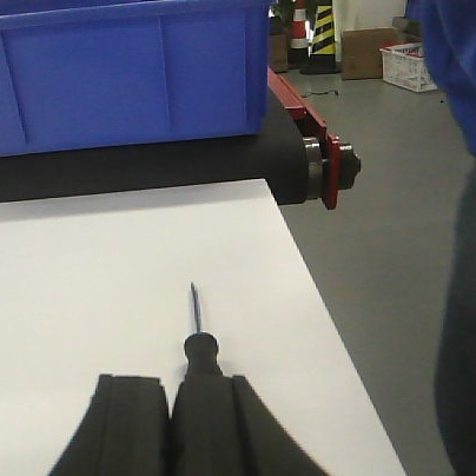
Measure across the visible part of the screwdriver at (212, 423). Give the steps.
Physical size ~ 1.0 cm
Edges: (172, 425), (236, 423)
Size in the image = sqrt((236 - 172)**2 + (425 - 423)**2) = 64 px
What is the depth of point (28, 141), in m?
0.777
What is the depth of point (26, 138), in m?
0.774
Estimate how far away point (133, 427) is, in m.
0.093
